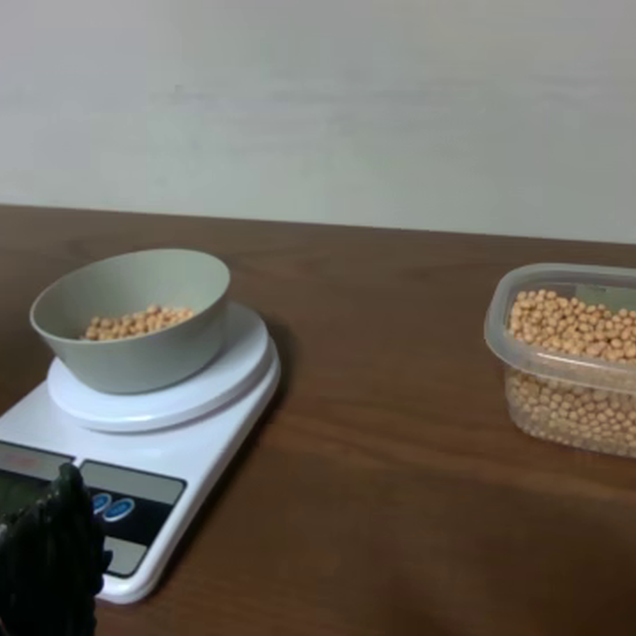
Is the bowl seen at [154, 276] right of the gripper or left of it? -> left
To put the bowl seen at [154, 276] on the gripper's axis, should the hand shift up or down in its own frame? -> down
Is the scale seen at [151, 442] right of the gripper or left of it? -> left
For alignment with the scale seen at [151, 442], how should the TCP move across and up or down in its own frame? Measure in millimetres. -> left by 126, down by 132
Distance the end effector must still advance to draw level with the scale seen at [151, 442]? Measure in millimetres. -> 196
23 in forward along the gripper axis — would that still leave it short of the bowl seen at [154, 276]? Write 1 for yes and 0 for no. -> 0
